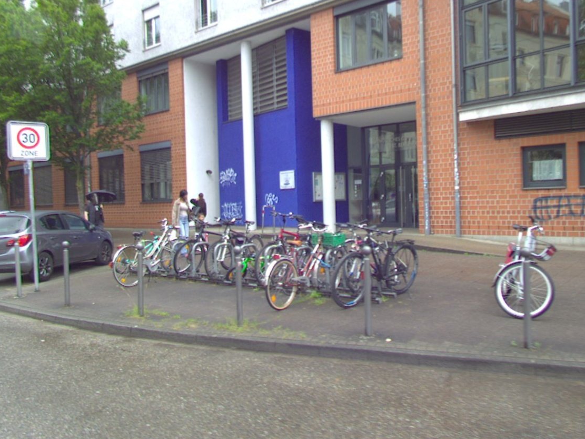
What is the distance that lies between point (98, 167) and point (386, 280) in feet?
70.7

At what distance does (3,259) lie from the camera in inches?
413

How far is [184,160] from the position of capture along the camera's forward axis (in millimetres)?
21331

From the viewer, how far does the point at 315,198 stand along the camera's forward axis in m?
18.4

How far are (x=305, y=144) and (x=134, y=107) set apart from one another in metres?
7.27

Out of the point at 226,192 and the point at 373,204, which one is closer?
the point at 373,204

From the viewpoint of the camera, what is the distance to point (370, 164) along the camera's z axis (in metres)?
18.9

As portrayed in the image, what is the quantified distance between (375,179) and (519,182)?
692cm

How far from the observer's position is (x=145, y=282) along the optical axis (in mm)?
9334

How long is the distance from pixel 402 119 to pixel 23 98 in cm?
1277

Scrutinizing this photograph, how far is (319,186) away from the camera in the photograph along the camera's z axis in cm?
1862

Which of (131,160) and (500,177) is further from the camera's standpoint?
(131,160)

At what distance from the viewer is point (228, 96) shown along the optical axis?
2158 cm

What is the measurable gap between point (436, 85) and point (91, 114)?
13988 millimetres

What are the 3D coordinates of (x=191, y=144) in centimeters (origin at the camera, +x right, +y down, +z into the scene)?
(-418, -302, 2159)

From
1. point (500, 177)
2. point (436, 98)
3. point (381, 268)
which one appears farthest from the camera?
point (436, 98)

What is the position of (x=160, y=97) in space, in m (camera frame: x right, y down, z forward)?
(-5.89, -5.28, 23.15)

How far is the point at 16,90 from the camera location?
59.9 ft

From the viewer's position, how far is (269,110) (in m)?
18.9

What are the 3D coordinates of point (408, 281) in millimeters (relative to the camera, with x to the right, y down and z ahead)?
(1696, 869, 7722)

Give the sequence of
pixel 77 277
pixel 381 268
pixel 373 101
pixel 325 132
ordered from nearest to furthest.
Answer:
pixel 381 268 → pixel 77 277 → pixel 373 101 → pixel 325 132

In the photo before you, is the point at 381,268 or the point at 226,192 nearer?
the point at 381,268

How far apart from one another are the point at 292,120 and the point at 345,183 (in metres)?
3.12
